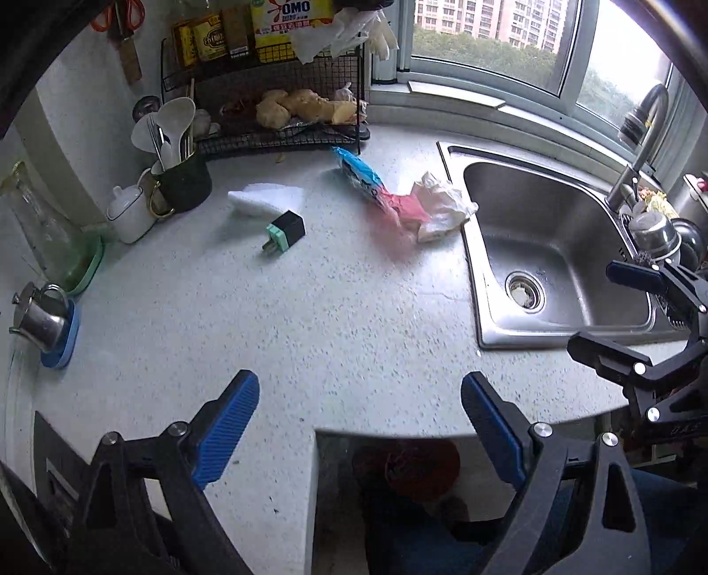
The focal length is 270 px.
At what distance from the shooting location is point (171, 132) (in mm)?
273

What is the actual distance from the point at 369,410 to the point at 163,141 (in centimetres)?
44.5

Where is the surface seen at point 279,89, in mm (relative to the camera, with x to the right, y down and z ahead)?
(-149, -397, 391)

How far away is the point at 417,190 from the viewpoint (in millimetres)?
297

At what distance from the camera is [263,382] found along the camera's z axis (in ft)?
0.767

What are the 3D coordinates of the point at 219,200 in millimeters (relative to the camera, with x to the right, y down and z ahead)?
(-224, -157, 381)

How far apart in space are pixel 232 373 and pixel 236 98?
1.661 ft

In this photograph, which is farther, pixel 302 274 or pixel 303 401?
pixel 302 274

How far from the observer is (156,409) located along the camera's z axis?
209 mm

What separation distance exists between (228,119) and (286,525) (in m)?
0.608

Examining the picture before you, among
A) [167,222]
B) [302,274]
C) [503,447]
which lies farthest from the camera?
[167,222]

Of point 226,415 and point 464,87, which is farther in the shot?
point 464,87

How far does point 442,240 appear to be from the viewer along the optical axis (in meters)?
0.322

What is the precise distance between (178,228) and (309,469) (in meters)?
0.387

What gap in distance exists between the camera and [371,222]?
34.3 cm

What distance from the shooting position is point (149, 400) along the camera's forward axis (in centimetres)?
21.3

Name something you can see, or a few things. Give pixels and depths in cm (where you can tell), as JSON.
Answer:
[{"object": "wire rack", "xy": [283, 140]}, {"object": "glass jug", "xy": [40, 230]}, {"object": "red bin", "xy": [416, 469]}, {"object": "white pot", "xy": [131, 215], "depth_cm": 30.4}, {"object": "utensil cup", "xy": [184, 177], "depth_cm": 32.1}, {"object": "crumpled white paper", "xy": [443, 208], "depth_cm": 29.0}]

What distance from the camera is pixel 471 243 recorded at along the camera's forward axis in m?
0.311
